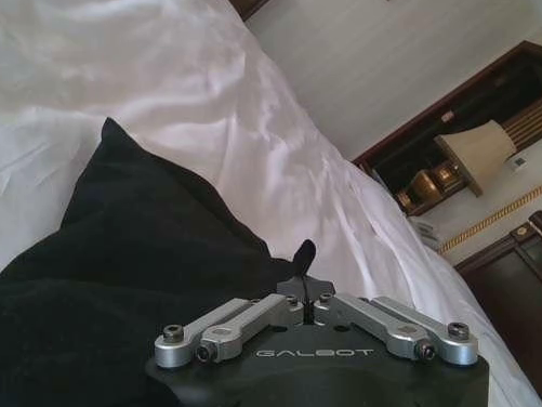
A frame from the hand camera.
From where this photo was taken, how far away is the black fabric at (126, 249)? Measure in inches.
9.8 inches
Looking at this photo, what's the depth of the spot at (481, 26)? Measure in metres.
3.255 metres
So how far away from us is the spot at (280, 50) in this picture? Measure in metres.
3.298 metres
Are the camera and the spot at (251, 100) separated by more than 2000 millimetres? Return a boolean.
false
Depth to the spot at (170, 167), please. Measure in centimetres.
34.6 centimetres
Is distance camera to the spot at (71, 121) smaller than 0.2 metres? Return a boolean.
false
